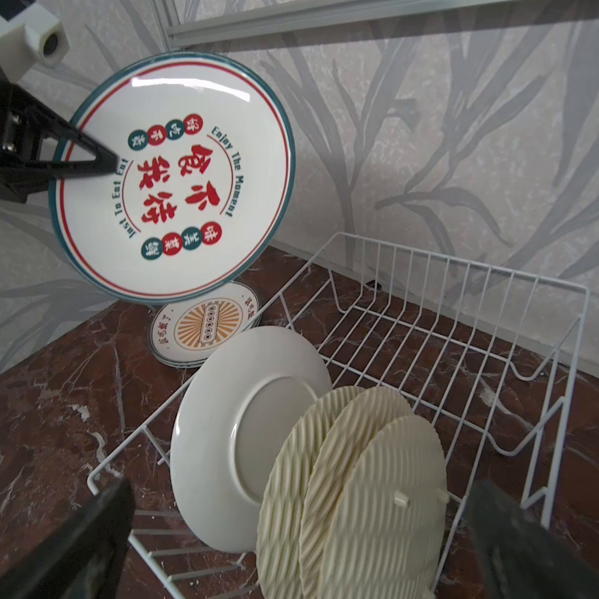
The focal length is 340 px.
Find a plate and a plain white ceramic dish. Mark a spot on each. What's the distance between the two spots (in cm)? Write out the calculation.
Plate: pixel (162, 227), depth ≈ 27.5 cm
Plain white ceramic dish: pixel (262, 379), depth ≈ 32.0 cm
Offset in the image plane ≈ 14.7 cm
Depth offset = 32.0 - 27.5 = 4.5 cm
Total distance = √(offset in the image plane² + depth offset²) = √(14.7² + 4.5²) = 15.4 cm
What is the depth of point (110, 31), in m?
0.622
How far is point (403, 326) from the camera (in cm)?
54.0
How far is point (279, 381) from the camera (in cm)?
33.1
